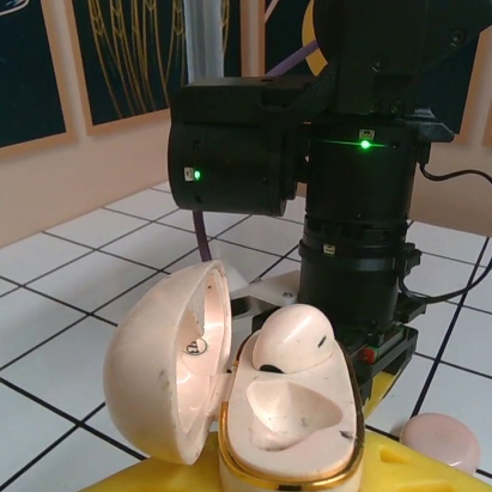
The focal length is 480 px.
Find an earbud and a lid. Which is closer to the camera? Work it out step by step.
Earbud: at (296, 338), depth ≈ 8.9 cm
Lid: at (169, 352), depth ≈ 6.3 cm
Depths: 6.3 < 8.9
Closer to the camera: lid
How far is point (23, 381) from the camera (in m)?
0.364
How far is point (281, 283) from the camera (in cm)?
30.3
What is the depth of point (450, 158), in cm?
66.1
